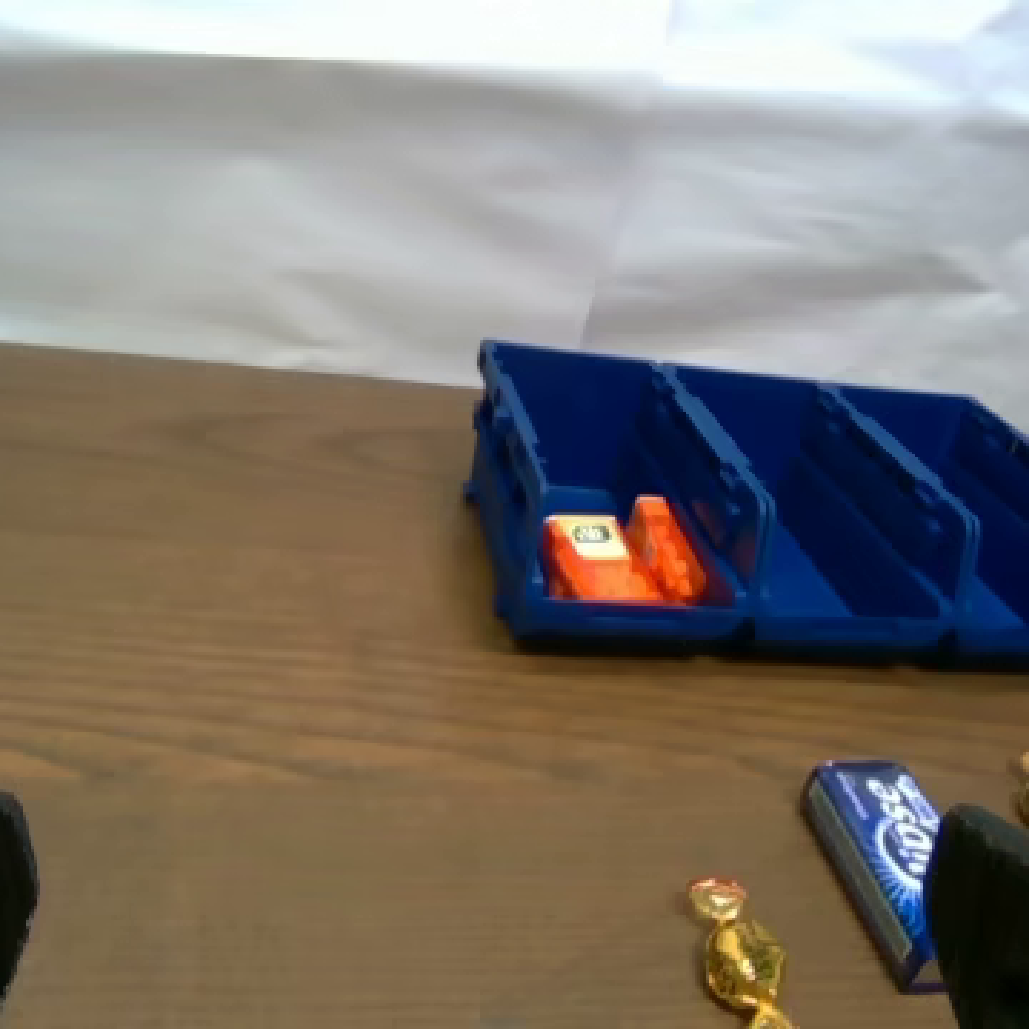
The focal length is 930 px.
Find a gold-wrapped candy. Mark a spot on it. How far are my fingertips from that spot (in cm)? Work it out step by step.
Where the fingertips would meet: at (463, 860), depth ≈ 9.6 cm
Gold-wrapped candy: at (744, 956), depth ≈ 27.6 cm
Ahead = object depth − fingertip depth = 27.6 − 9.6 = 18.0 cm
Right of the fingertips ≈ 8.4 cm
Down from the fingertips ≈ 9.5 cm
Distance = √(ahead² + right² + down²) = √(18.0² + 8.4² + 9.5²) = 22.0 cm
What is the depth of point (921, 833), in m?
0.315
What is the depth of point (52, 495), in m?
0.442
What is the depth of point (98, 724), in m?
0.326
